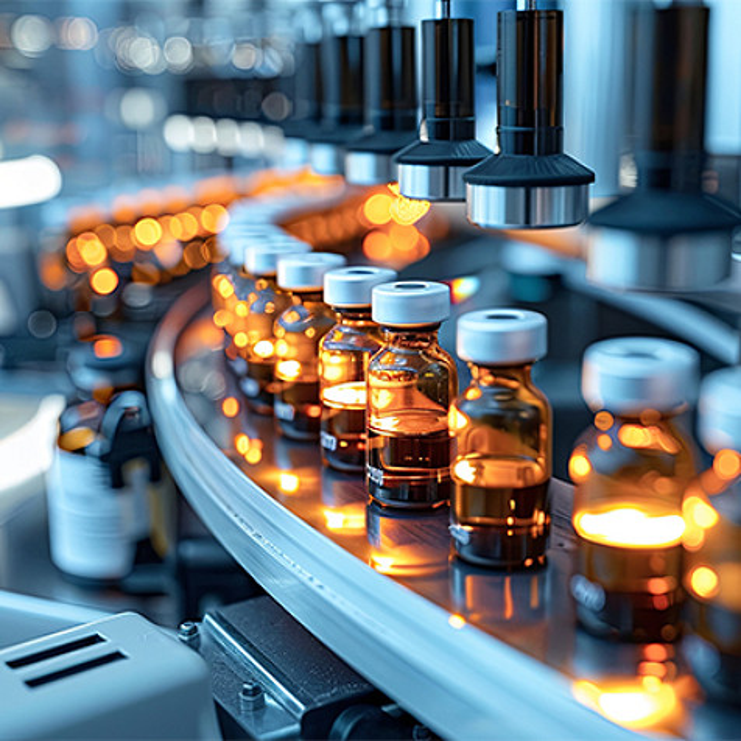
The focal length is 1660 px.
Prompt: What would a ruler say the amber glass vial located at 634,488 is, lengthwise (cm)? Use a full sentence.
Response: Judging from the image, the amber glass vial located at 634,488 is about 5.8 centimetres long.

Prompt: check: width of the amber glass vial located at 634,488 < 4.5 centimetres? Yes or no?
Response: yes

Prompt: What is the real-world size of the white bottle cap located at 639,375 at its longest (cm)? Use a full sentence.
Response: The actual length of the white bottle cap located at 639,375 is close to 2.2 centimetres.

